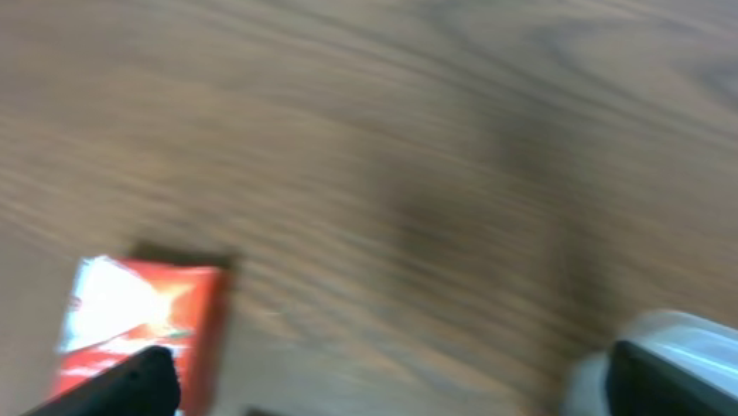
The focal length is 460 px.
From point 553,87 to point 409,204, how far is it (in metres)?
0.131

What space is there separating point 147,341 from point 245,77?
0.625 ft

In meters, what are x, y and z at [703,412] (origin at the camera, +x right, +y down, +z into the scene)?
(0.049, 0.030, 0.066)

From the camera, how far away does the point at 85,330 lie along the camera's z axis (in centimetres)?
24.3

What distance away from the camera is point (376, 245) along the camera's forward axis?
28.3 centimetres

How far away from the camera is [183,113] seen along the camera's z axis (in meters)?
0.327

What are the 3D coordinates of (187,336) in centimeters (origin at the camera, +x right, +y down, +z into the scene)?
(-9.5, 6.7, 24.1)

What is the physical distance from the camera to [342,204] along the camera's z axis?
11.59 inches

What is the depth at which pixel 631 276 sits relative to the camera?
0.265 m

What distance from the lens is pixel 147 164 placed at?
31.5cm

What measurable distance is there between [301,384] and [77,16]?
335 millimetres

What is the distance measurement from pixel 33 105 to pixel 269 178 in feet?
0.633

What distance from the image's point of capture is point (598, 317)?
0.848ft

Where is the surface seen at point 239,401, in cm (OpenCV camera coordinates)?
(-7.3, 10.8, 25.9)

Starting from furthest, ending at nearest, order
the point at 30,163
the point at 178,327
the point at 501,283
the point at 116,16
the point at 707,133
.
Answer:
the point at 116,16 → the point at 30,163 → the point at 707,133 → the point at 501,283 → the point at 178,327

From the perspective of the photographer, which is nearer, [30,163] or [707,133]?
[707,133]

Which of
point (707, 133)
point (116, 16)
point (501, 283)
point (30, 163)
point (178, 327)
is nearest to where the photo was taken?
point (178, 327)

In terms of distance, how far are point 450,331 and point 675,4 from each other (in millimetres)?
290

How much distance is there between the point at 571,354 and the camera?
0.253 meters

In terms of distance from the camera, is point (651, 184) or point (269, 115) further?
point (269, 115)

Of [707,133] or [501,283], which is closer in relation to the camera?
[501,283]

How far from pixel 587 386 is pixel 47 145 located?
383mm

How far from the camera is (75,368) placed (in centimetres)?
23.7
